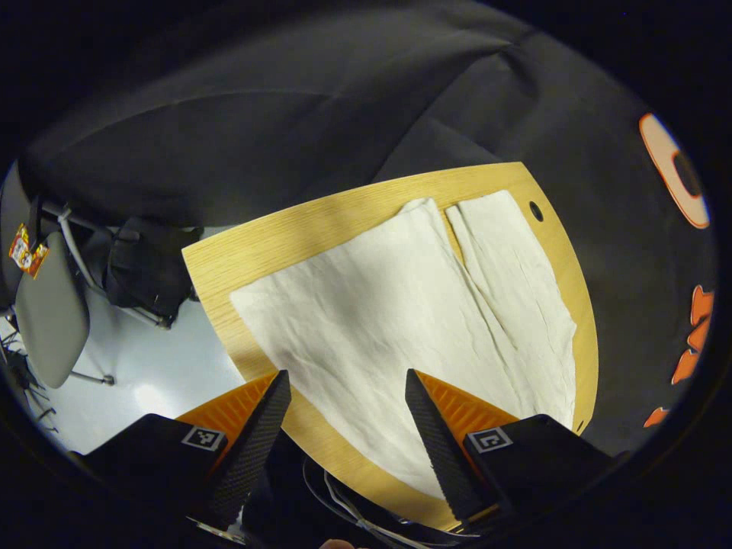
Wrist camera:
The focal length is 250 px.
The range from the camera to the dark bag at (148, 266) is 0.457 m.
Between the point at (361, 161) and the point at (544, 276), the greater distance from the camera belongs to the point at (361, 161).
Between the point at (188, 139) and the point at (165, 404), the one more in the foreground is the point at (188, 139).
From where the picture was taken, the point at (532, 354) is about 0.236 m away.
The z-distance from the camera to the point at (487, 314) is 0.216 m.
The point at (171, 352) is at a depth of 0.557 m.
